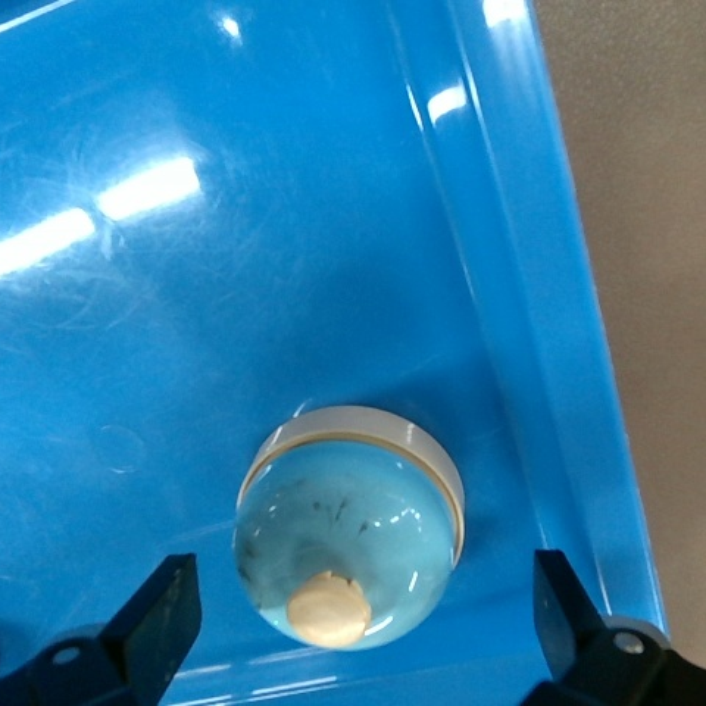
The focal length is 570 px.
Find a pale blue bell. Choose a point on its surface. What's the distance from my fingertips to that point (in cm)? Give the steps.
Where the fingertips would meet: pixel (365, 562), depth ≈ 16.4 cm
Pale blue bell: pixel (349, 531), depth ≈ 13.3 cm
Ahead = object depth − fingertip depth = 13.3 − 16.4 = -3.1 cm
Right of the fingertips ≈ -0.2 cm
Down from the fingertips ≈ -1.9 cm
Straight-line distance = √(ahead² + right² + down²) = √((-3.1)² + (-0.2)² + (-1.9)²) = 3.6 cm
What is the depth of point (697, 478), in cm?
16.2
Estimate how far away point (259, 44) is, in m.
0.13
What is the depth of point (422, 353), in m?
0.15
